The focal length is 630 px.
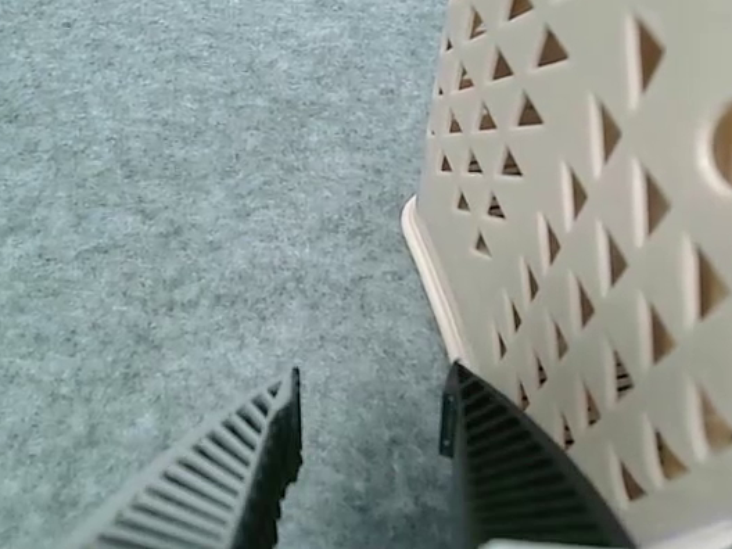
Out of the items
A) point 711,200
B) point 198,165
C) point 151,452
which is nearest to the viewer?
point 711,200

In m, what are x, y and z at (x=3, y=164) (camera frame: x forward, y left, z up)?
(0.202, 0.118, 0.036)

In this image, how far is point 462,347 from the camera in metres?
0.185

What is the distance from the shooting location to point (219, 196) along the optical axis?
20.7cm

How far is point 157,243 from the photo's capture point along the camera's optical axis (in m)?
0.195

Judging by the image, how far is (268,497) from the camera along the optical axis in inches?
4.05

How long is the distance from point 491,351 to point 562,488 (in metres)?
0.076

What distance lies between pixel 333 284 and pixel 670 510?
11.5cm

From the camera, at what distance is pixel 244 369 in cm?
18.1

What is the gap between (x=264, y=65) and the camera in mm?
238

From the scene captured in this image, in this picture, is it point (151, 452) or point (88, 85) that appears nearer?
point (151, 452)

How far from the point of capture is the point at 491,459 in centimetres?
9.9

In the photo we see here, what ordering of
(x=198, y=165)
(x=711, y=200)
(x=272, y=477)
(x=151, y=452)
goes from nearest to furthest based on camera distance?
(x=711, y=200) → (x=272, y=477) → (x=151, y=452) → (x=198, y=165)

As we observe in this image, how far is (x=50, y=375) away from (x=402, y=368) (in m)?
0.099

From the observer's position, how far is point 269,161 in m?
0.216

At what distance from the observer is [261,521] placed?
0.098 m

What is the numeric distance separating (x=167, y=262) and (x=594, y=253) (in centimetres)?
13.0

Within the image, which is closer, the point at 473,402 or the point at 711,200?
the point at 711,200

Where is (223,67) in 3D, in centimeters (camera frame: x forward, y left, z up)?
(23.5, 5.3, 7.8)

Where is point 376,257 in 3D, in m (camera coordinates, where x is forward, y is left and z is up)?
(0.204, -0.003, 0.006)

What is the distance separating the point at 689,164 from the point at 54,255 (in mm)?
172

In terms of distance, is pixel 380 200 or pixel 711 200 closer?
pixel 711 200

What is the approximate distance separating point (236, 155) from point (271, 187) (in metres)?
0.018
